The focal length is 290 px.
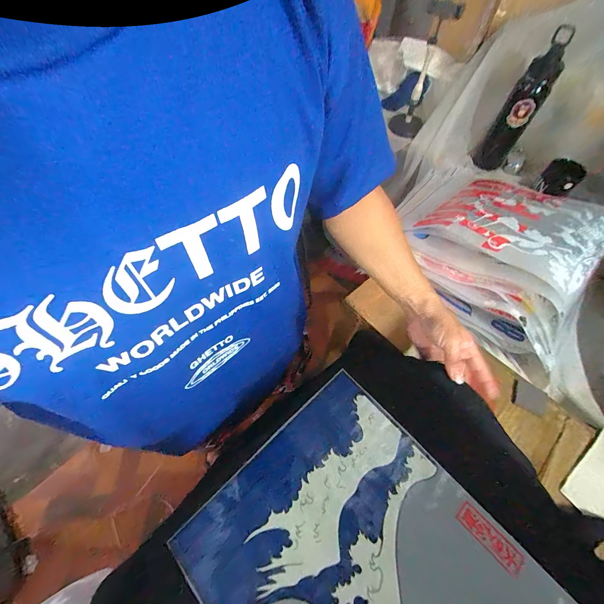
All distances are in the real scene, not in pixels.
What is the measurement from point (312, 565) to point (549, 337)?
623 millimetres

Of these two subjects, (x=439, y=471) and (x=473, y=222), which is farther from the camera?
(x=473, y=222)

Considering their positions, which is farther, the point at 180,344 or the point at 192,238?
the point at 180,344

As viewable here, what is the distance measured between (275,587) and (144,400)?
0.25 meters

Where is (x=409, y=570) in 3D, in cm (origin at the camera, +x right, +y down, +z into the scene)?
(12.1, 30.3, 32.9)

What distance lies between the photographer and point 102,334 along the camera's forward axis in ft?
0.61

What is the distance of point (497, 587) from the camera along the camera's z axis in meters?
0.32

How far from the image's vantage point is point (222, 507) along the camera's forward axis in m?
0.35

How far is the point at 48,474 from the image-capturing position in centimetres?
108.8

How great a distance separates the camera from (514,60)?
2.497 ft

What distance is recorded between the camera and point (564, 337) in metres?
0.64

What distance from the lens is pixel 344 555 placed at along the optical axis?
0.33 metres

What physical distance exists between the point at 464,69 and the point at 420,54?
16.4 centimetres

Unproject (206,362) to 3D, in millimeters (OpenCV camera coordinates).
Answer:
(-98, 61, 297)

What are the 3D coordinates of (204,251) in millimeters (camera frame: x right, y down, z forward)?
(-68, -35, 204)

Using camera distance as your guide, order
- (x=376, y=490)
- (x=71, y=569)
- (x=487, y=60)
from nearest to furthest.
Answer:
(x=376, y=490) < (x=487, y=60) < (x=71, y=569)

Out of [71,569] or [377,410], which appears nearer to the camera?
[377,410]

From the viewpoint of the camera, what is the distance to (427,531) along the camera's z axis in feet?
1.14

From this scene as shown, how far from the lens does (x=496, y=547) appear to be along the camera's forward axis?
1.127 feet

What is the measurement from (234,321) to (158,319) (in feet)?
0.27

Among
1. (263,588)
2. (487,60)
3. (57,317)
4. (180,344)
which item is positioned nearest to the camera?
(57,317)

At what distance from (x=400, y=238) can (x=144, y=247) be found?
0.34m

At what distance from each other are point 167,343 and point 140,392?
64 mm
